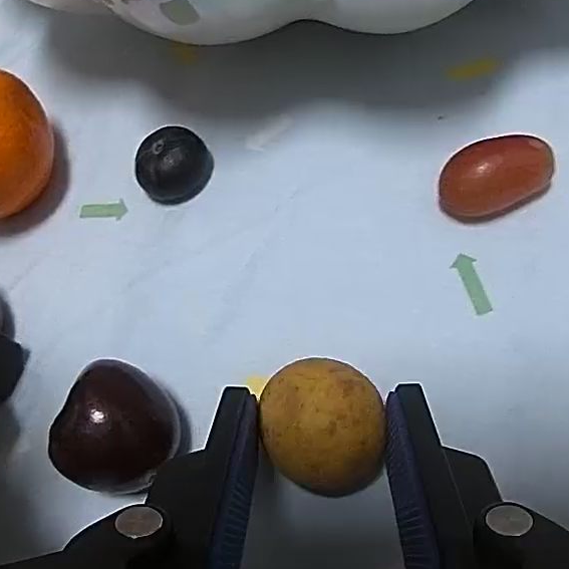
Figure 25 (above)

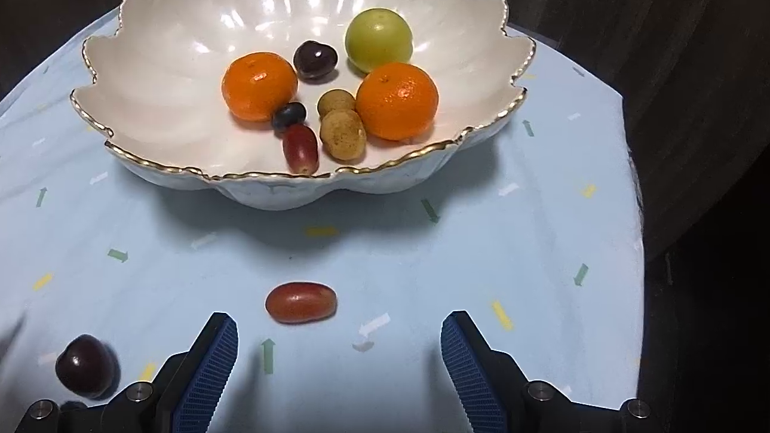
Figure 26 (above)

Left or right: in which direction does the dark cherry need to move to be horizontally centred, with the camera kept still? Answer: Right.
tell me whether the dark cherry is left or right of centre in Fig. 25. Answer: Left.
